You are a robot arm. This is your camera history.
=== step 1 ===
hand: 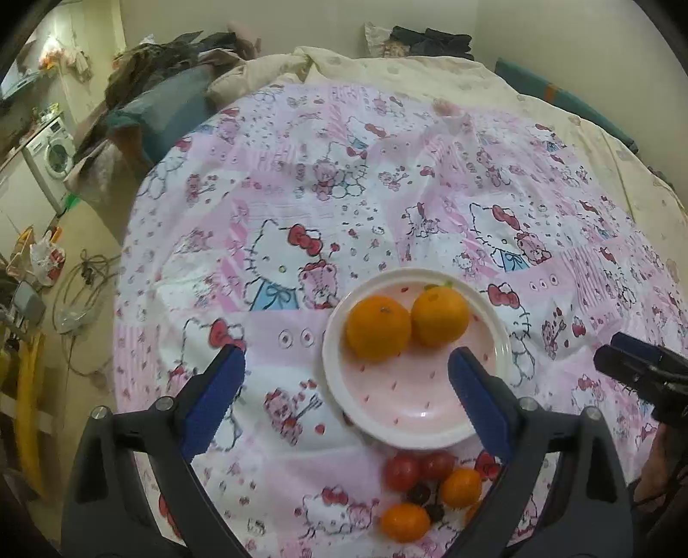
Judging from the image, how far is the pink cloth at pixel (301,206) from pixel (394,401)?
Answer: 27.9 cm
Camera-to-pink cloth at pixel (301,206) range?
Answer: 36.4 cm
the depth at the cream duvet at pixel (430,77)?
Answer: 84.6 cm
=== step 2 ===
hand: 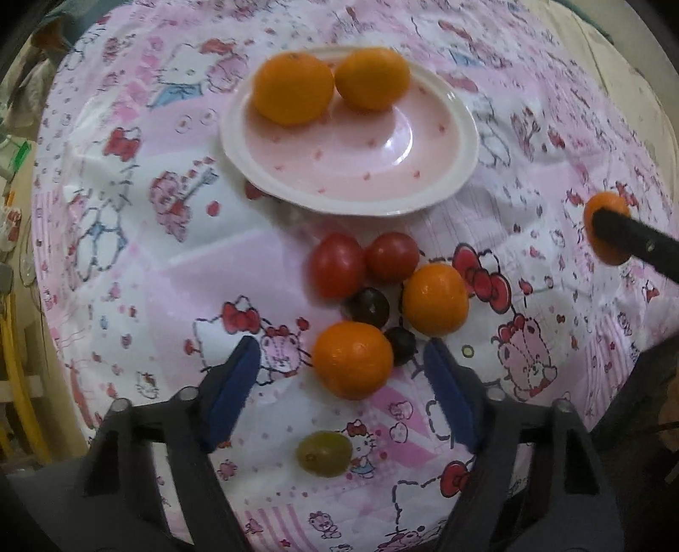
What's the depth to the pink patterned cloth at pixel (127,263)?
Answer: 13.1 cm
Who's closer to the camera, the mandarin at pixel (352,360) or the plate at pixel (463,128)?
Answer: the mandarin
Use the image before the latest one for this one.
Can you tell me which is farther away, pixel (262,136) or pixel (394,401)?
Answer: pixel (262,136)
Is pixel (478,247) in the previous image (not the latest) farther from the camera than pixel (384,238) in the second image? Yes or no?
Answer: yes
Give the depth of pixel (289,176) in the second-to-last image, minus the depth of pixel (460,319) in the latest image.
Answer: 24.0 cm
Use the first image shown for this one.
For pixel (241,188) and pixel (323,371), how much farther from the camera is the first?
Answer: 9.9 cm
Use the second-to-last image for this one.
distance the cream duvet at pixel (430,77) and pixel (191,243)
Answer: 111.1 cm
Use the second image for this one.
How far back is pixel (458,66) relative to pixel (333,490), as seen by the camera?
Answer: 8.9 cm
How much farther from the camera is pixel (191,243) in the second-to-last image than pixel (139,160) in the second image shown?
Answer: 15.4 cm
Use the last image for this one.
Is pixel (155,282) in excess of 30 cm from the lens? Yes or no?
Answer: no
